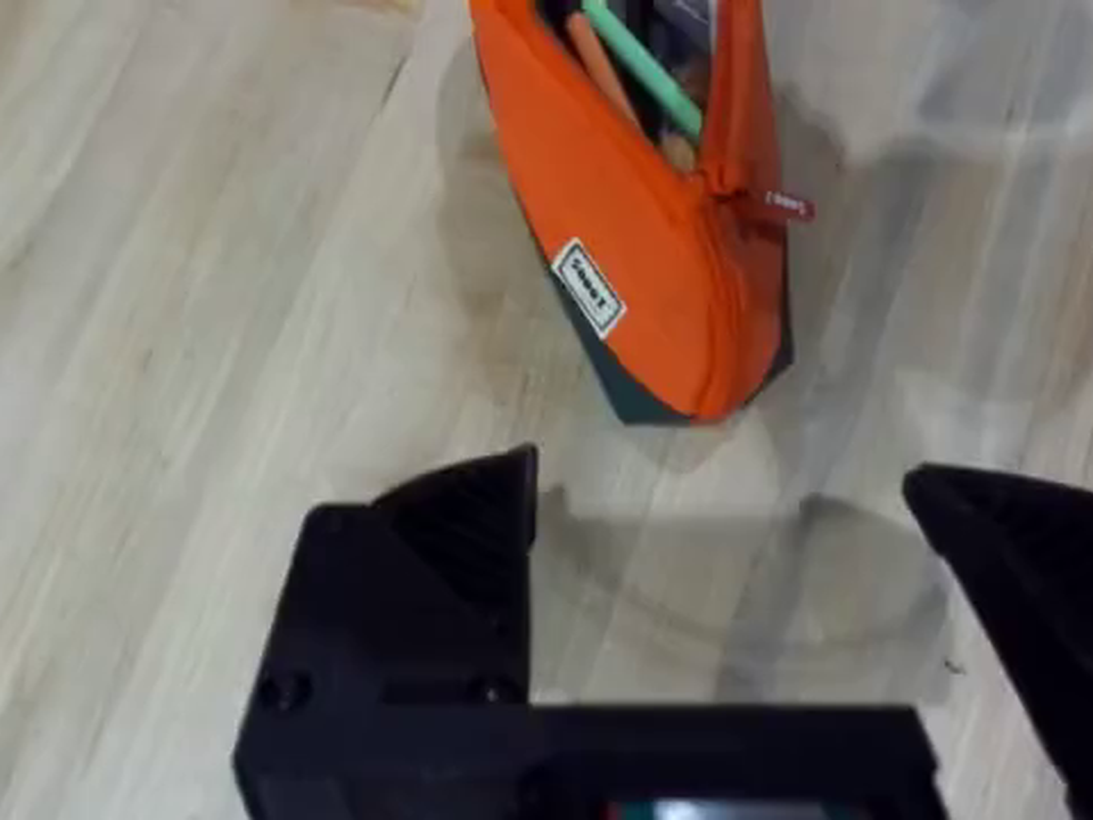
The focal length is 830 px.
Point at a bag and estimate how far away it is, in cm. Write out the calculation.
Pixel: (638, 228)
Edges: (531, 225), (779, 165)
Size in pixels = √((779 − 531)² + (225 − 165)²) = 255 px
Real size ≈ 9.7 cm
Depth = focal length × real size / size in pixels = 830 × 9.7 / 255 = 31.6 cm
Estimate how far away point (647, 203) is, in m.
0.282
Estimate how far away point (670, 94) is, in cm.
33.1
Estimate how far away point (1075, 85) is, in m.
0.366
